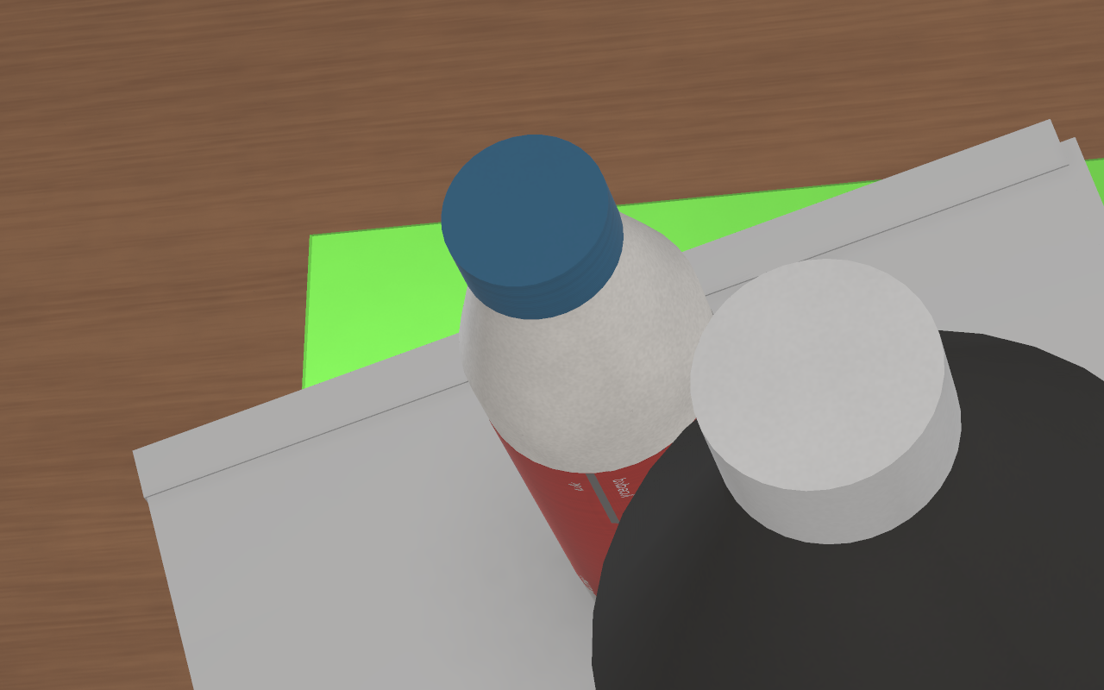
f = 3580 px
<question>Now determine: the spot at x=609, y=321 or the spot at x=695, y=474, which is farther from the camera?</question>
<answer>The spot at x=609, y=321, by depth.</answer>
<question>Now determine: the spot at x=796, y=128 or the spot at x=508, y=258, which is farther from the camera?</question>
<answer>The spot at x=796, y=128, by depth.</answer>
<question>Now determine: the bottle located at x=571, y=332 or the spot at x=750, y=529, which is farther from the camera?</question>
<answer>The bottle located at x=571, y=332, by depth.</answer>
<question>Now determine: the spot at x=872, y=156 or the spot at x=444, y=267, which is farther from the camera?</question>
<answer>The spot at x=872, y=156, by depth.</answer>
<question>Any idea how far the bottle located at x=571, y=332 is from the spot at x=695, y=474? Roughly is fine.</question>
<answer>roughly 18 cm</answer>
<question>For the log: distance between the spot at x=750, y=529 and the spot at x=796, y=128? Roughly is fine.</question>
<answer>Close to 201 cm.</answer>
